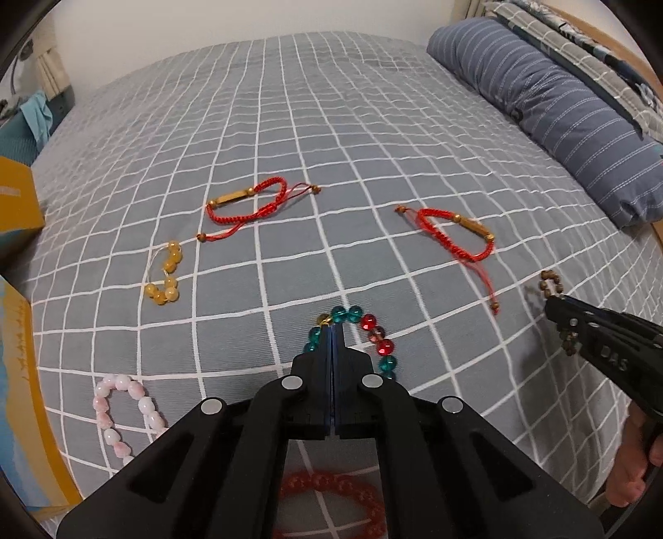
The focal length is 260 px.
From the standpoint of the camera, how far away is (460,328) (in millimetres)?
151

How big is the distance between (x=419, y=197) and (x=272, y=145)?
0.178 meters

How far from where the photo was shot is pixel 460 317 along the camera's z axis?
15.6 centimetres

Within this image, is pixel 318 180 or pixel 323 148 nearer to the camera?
pixel 318 180

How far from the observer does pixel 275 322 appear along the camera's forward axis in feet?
0.488

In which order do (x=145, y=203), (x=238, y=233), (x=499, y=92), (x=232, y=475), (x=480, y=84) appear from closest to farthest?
1. (x=232, y=475)
2. (x=238, y=233)
3. (x=145, y=203)
4. (x=499, y=92)
5. (x=480, y=84)

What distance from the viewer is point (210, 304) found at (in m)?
0.153

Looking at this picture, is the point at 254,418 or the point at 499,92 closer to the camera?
the point at 254,418

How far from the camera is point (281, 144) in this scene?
271 mm

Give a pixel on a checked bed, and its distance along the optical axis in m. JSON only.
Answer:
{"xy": [290, 125], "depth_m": 0.307}

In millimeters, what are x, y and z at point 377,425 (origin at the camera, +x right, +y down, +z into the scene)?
(14, 46, 66)

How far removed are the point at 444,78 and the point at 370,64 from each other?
0.232 metres

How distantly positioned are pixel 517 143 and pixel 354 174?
41.8 centimetres

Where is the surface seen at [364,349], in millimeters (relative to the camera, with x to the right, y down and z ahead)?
(20, 45, 143)

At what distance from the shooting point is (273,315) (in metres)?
0.152

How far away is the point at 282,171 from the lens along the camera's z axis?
23.7 cm

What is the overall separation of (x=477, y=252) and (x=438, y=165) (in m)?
0.132

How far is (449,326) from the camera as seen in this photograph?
0.152 m
